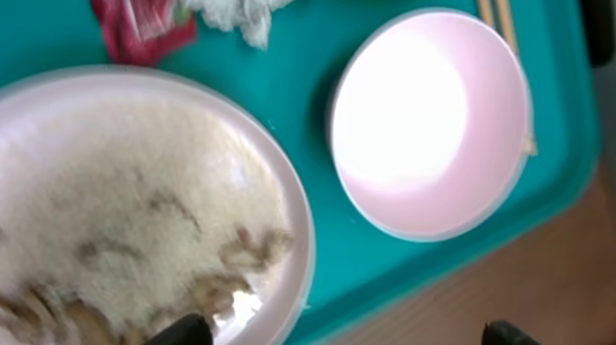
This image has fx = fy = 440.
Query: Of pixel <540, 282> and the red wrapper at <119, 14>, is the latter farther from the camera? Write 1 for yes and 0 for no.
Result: 0
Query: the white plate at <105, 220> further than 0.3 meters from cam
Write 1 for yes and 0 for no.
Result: 0
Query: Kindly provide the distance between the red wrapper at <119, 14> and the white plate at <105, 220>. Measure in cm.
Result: Close to 10.0 centimeters.
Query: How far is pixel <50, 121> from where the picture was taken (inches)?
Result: Approximately 8.3 inches.
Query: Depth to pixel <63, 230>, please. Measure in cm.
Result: Its depth is about 22.6 centimeters.
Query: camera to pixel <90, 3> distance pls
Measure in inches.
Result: About 8.5 inches.
